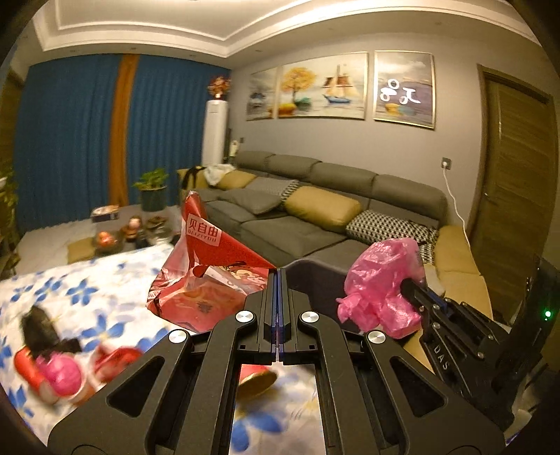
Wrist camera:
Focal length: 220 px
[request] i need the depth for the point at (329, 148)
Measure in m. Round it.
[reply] 2.1 m
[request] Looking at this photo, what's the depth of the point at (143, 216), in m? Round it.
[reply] 1.2 m
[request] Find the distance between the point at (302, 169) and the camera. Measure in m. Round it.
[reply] 2.2 m
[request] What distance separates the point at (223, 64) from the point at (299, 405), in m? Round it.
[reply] 4.1 m
